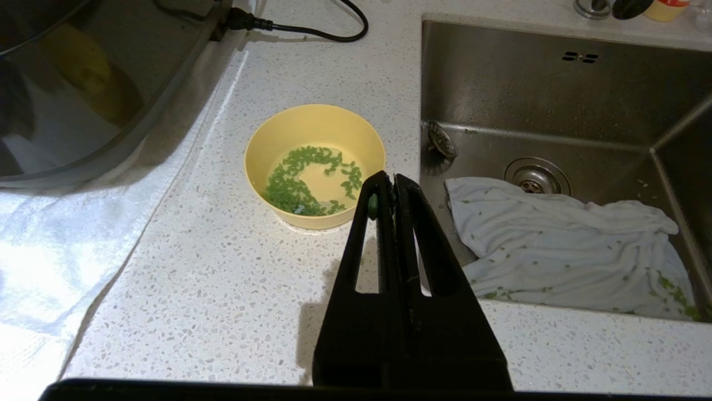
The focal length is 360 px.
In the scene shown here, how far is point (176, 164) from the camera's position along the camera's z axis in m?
0.333

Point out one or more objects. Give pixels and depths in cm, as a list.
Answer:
- speckled white countertop (222, 289): 27.7 cm
- steel sink (556, 100): 55.0 cm

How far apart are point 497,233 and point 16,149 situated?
1.666ft

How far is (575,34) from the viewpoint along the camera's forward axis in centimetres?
46.9

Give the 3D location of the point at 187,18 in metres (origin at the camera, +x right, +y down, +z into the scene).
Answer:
(-0.138, -0.143, 0.285)

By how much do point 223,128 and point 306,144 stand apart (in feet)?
0.307

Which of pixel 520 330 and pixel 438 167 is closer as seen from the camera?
pixel 520 330

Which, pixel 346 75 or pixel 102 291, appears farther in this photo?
pixel 346 75

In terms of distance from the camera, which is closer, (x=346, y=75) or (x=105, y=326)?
(x=105, y=326)

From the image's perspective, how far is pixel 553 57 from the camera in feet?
1.625

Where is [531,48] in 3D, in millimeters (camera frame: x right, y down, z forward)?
(235, -204, 488)

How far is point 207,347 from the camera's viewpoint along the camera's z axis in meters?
0.255

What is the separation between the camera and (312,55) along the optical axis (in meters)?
0.409

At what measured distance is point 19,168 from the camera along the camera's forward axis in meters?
0.222

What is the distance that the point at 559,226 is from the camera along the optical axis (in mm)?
520

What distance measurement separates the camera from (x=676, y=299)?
0.488 meters

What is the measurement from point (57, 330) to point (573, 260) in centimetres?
57.5

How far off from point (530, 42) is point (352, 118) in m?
0.323
